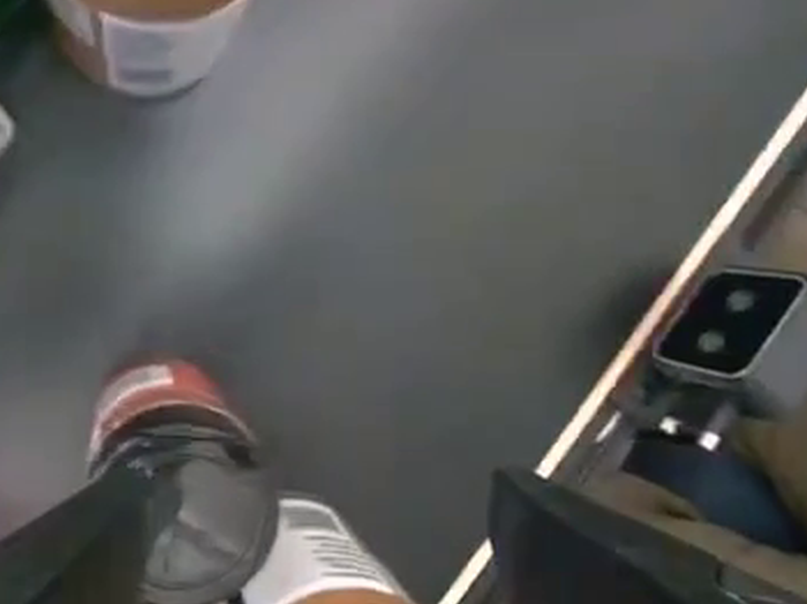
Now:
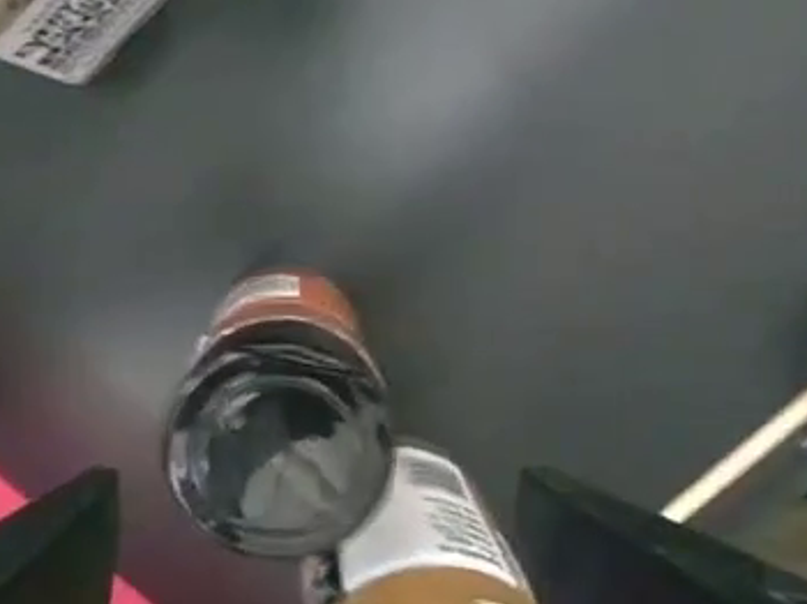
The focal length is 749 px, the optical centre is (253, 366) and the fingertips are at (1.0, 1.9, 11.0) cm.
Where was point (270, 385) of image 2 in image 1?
[162, 461]
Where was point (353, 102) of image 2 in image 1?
[180, 206]
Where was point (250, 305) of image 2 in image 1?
[130, 398]
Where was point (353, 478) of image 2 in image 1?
[245, 528]
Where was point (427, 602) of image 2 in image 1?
out of view
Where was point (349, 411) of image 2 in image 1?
[233, 471]
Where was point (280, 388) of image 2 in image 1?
[171, 462]
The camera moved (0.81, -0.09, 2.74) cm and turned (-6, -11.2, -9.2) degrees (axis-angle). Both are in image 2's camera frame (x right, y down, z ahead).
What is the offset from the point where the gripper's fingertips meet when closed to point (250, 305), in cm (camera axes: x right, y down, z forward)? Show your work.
Match in image 1: (130, 398)
Lens distortion: small
Corrected for the turn = (130, 398) rotated by (6, 11.2, 9.2) degrees = (280, 311)
Disparity in x = 280 - 250 = 30 px
Pixels from centre = 280 - 253 = 27 px
Depth = (focal length · move right - pixels from centre · move ahead) / disparity = (749 · 0.81 - 27 · 2.74) / 30 = (606.69 - 73.98) / 30 = 532.71 / 30 = 17.8 cm
Right of the camera = (x - centre x) · depth / focal length = (250 - 253) · 17.8 / 749 = -0.1 cm
Down from the camera = (y - centre y) · depth / focal length = (305 - 366) · 17.8 / 749 = -1.4 cm
From the fingertips = (right, down, depth) - fingertips = (-0.1, -1.4, 17.8) - (1.0, 1.9, 11.0) = (-1.1, -3.3, 6.8) cm
Between the fingers? no
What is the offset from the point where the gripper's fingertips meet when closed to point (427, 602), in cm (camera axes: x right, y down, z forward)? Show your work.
Match in image 1: out of view, so can't triangulate
Estimated depth ≈ 15.0 cm
Right of the camera = (x - centre x) · depth / focal length = (427 - 253) · 15.0 / 749 = 3.5 cm
Down from the camera = (y - centre y) · depth / focal length = (602 - 366) · 15.0 / 749 = 4.7 cm
From the fingertips = (right, down, depth) - fingertips = (3.5, 4.7, 15.0) - (1.0, 1.9, 11.0) = (2.5, 2.8, 4.0) cm
Between the fingers? no
